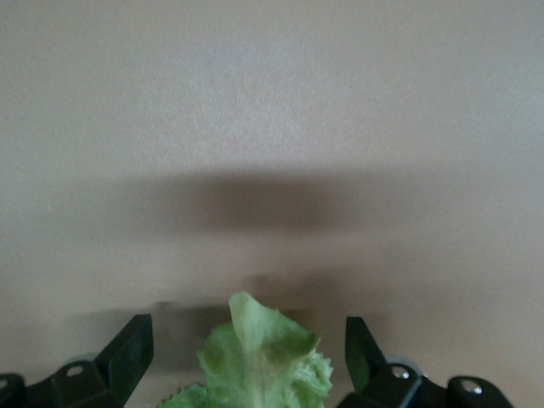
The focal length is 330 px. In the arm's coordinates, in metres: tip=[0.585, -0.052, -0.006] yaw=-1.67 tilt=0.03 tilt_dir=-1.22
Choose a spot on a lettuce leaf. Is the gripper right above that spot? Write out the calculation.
Lettuce leaf: pixel (259, 359)
Going straight down, the gripper lands at: (252, 325)
Gap right in the image: about 0.003 m
Gap up in the image: about -0.004 m
Image right, in the arm's axes = (cos(yaw), sin(yaw)) = (cos(-1.67), sin(-1.67)) = (-0.099, -0.995)
Image up, in the arm's axes = (-sin(yaw), cos(yaw)) = (0.995, -0.099)
Move = gap right * image right + gap up * image up = 0.003 * (-0.099, -0.995) + (-0.004) * (0.995, -0.099) = (-0.004, -0.003) m
Goal = tip + move = (0.585, -0.052) + (-0.004, -0.003) = (0.581, -0.055) m
Length of the move = sqrt((-0.004)^2 + (-0.003)^2) = 0.005 m
Lined up (within 0.02 m)? 0.005 < 0.02, so yes
